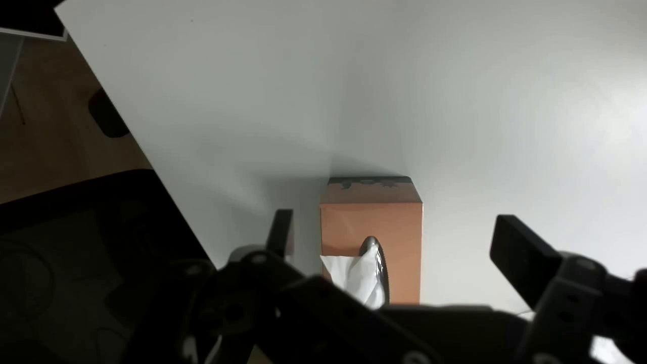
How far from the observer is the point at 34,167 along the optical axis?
138.5cm

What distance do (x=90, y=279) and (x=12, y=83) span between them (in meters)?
1.099

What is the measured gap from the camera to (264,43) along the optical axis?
0.493m

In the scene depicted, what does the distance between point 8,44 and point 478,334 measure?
5.491 feet

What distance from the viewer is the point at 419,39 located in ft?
1.546

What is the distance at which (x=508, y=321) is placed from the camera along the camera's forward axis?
93 millimetres

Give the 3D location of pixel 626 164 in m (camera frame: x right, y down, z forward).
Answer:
(0.392, -0.026, 0.483)

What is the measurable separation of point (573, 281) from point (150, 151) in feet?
1.826

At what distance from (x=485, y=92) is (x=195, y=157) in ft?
1.345

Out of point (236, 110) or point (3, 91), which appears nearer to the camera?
point (236, 110)

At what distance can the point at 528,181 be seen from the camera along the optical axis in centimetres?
50.3

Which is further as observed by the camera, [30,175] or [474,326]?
[30,175]

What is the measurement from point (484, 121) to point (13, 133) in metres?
1.607

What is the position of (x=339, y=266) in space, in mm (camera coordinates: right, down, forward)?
(15, 83, 369)

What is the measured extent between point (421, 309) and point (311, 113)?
435 millimetres

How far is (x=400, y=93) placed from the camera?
49.1cm

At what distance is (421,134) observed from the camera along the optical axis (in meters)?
0.502

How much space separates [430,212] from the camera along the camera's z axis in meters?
0.528

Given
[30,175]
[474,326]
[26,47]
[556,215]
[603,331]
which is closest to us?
[474,326]

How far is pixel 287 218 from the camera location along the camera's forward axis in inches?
5.82

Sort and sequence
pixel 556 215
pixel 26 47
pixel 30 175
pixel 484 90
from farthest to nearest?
pixel 30 175 → pixel 26 47 → pixel 556 215 → pixel 484 90

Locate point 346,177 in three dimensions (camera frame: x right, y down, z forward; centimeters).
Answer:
(3.0, -0.9, 52.9)

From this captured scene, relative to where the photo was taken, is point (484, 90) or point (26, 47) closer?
point (484, 90)
